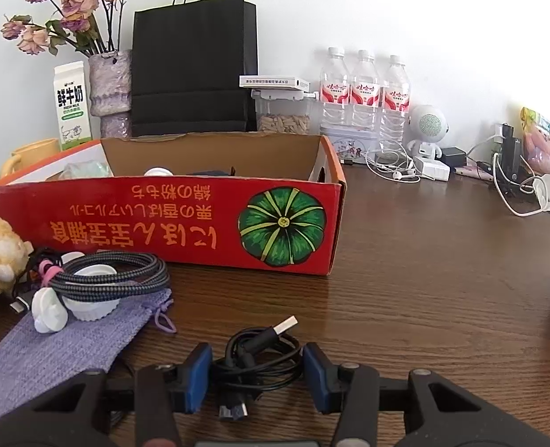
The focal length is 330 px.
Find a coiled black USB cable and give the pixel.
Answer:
(257,361)

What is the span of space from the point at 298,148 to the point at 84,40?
1.892ft

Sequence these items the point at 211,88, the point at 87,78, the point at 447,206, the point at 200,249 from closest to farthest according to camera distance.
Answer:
1. the point at 200,249
2. the point at 447,206
3. the point at 211,88
4. the point at 87,78

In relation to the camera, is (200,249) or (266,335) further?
(200,249)

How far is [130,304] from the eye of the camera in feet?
0.63

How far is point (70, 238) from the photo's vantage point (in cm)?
24.2

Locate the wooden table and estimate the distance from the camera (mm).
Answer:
[434,285], 238 mm

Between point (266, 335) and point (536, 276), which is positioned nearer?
point (266, 335)

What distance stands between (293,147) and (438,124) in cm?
36.6

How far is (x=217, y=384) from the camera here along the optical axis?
4.83 inches

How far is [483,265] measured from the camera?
27.3 cm

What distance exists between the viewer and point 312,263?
9.21 inches

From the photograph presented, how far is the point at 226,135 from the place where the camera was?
16.61 inches

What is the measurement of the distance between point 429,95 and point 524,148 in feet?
0.83

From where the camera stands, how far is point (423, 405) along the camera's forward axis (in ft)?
0.22

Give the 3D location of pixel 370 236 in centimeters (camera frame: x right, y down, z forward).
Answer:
(9.4, 1.1, 31.3)

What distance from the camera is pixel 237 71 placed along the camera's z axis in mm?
572

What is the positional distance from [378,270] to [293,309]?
8.9cm

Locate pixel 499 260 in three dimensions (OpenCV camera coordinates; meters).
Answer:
(0.234, 0.029, 0.285)

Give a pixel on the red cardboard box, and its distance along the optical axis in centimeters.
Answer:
[168,223], 22.9 centimeters
